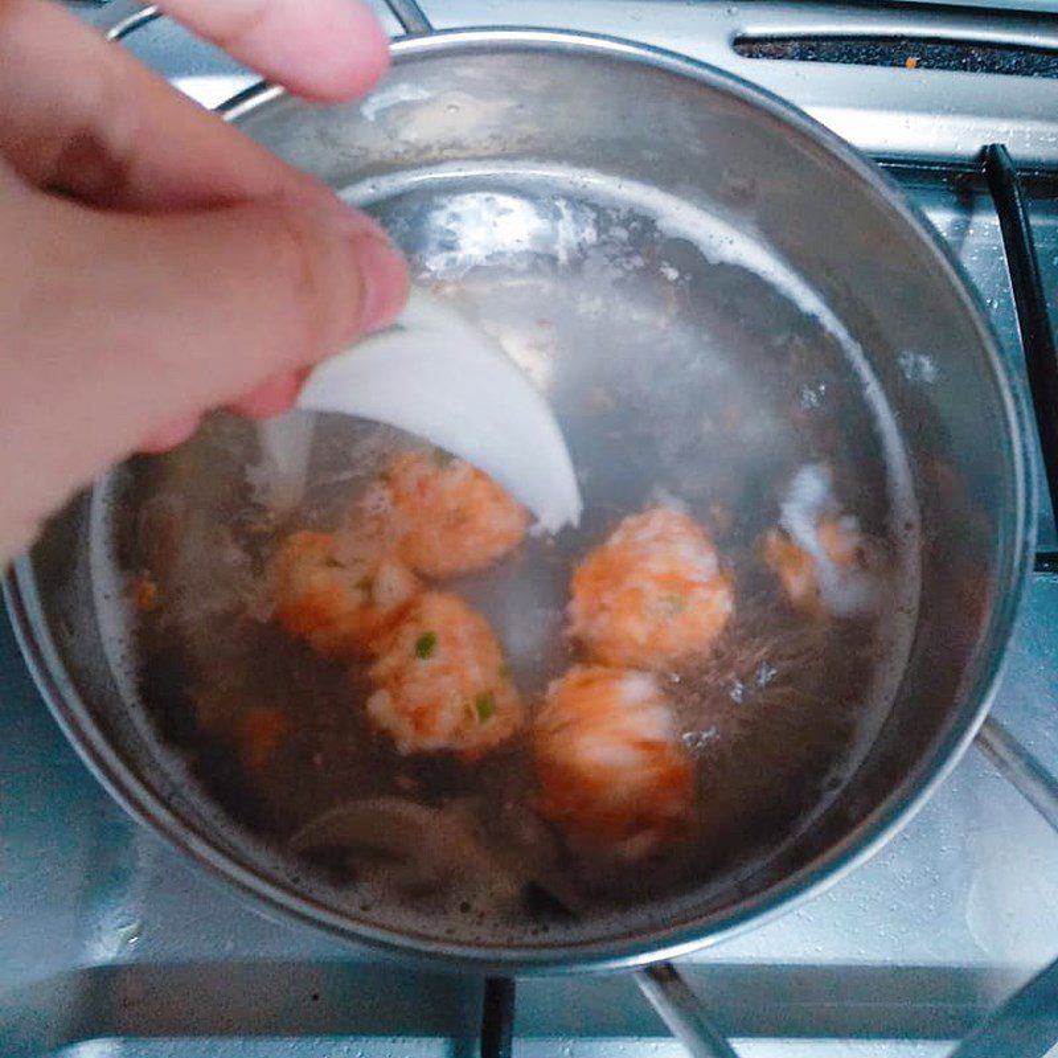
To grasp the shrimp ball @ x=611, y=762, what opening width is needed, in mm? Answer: 31 mm.
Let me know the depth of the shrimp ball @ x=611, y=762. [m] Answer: 0.342 m.
